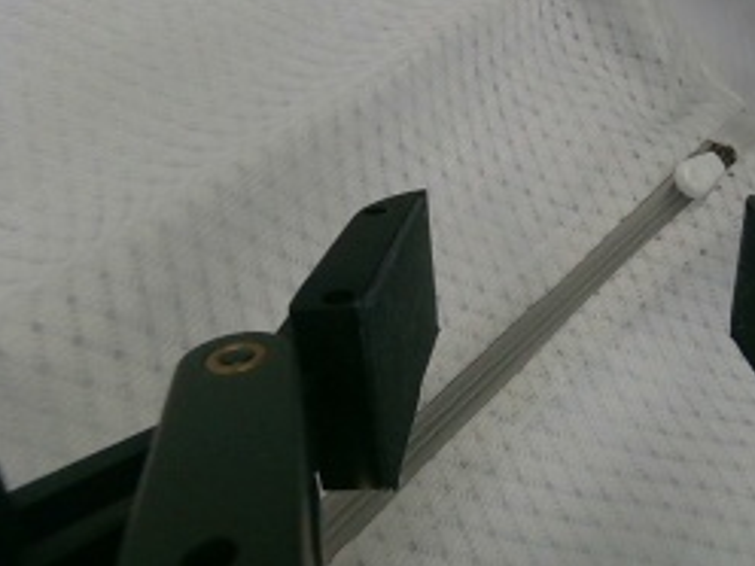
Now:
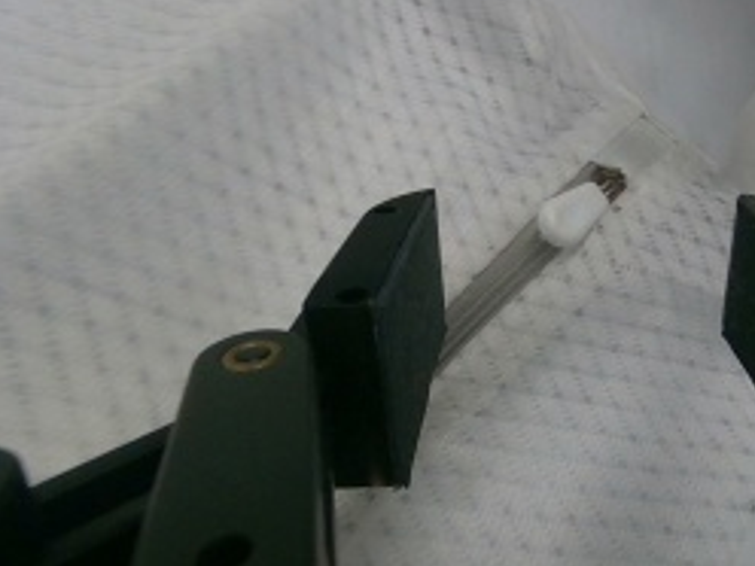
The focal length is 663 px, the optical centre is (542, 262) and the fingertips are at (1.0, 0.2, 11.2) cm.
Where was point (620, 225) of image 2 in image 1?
[734, 187]
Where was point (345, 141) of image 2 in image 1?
[507, 129]
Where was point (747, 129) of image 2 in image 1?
out of view
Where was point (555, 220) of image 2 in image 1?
[689, 175]
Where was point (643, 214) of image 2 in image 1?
[751, 180]
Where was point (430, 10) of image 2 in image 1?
[580, 21]
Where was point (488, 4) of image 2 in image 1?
[628, 16]
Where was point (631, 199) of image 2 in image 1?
[741, 168]
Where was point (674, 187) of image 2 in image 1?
out of view
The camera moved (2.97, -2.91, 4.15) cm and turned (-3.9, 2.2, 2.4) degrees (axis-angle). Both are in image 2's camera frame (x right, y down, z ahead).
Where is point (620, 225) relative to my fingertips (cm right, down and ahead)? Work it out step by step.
Match in image 1: (734, 187)
Lens distortion: small
Without the rotation = (734, 187) rotated by (3.9, -2.2, -2.4) degrees = (704, 134)
Shift in y = 134 − 225 = -91 px
Pixels from centre = 134 − 262 = -128 px
Depth = (focal length × move down − pixels from centre × move ahead) ÷ shift = (663 × (-2.91) − (-128) × 4.15) ÷ (-91) = (-1929.33 − (-531.2)) ÷ (-91) = -1398.13 ÷ (-91) = 15.4 cm
Right of the camera = (x − centre x) × depth ÷ focal length = (620 − 542) × 15.4 ÷ 663 = 1.8 cm
Down from the camera = (y − centre y) × depth ÷ focal length = (225 − 262) × 15.4 ÷ 663 = -0.9 cm
From the fingertips = (right, down, depth) − fingertips = (1.8, -0.9, 15.4) − (1.0, 0.2, 11.2) = (0.8, -1.1, 4.2) cm
Between the fingers? no
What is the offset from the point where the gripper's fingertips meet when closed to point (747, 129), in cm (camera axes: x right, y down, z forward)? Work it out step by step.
Match in image 1: out of view, so can't triangulate
Depth ≈ 15.2 cm
Right of the camera = (x − centre x) × depth ÷ focal length = (747 − 542) × 15.2 ÷ 663 = 4.7 cm
Down from the camera = (y − centre y) × depth ÷ focal length = (129 − 262) × 15.2 ÷ 663 = -3.0 cm
From the fingertips = (right, down, depth) − fingertips = (4.7, -3.0, 15.2) − (1.0, 0.2, 11.2) = (3.7, -3.2, 4.0) cm
Between the fingers? no
